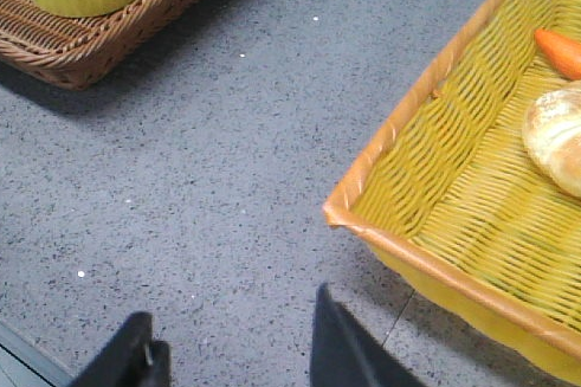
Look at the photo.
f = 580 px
To keep a napkin apart from the carrot, which side of the photo, left or right, should it be placed on?
Answer:
Left
Which side should I shove the carrot from, right or left, so it slides out of the frame across the closer side edge?
Answer:
Left
Moving the yellow basket near (443, 242) the greatest distance sideways to touch a side border, which border, right or left, would it touch?
Answer:
Left
